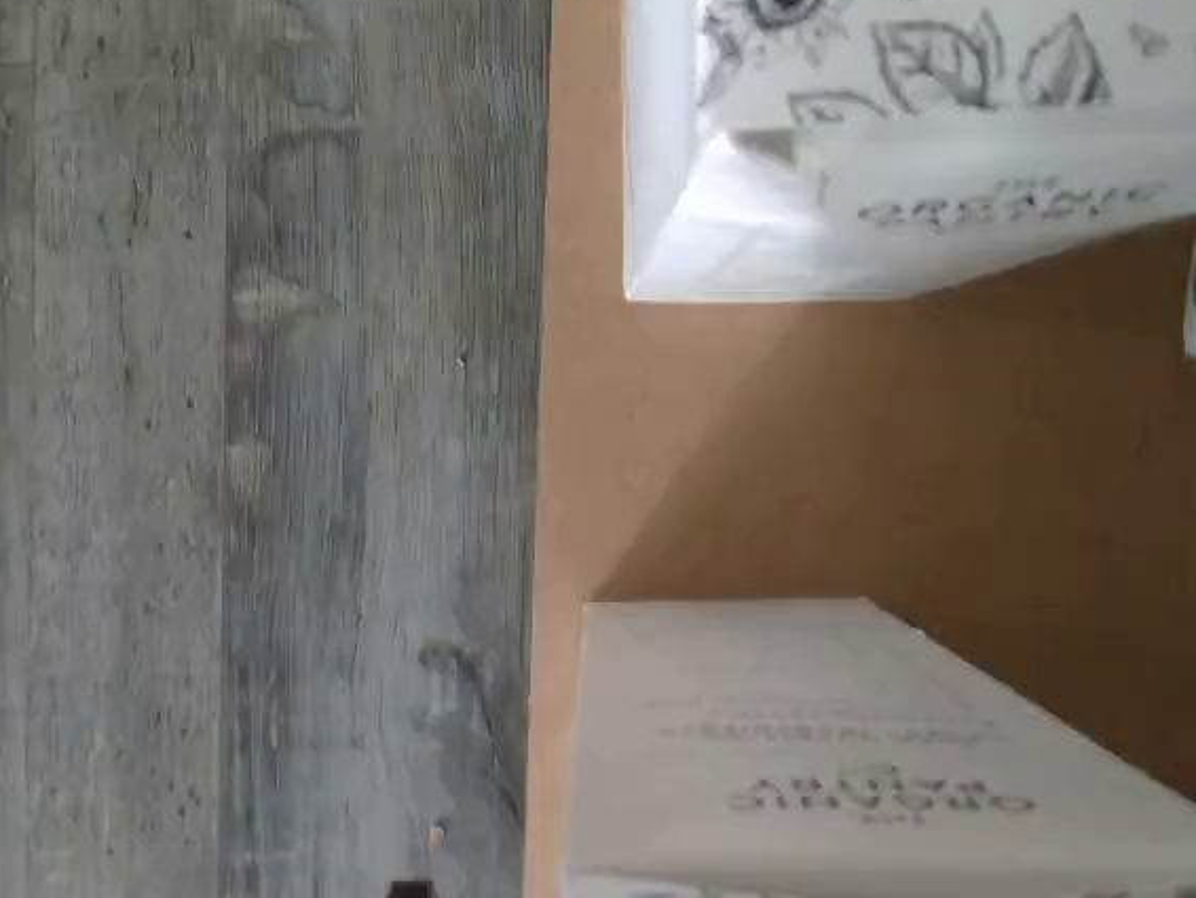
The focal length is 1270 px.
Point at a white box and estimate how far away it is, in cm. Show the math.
Location: (776, 749)
Endpoints: (575, 750), (1104, 750)
Size in pixels = 1104 - 575 = 529 px
Actual size ≈ 6.2 cm
Distance from the camera = focal length * actual size / size in pixels = 1270 * 6.2 / 529 = 14.9 cm
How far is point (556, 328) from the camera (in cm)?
29.7
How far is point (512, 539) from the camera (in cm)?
36.8
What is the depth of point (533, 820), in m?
0.298
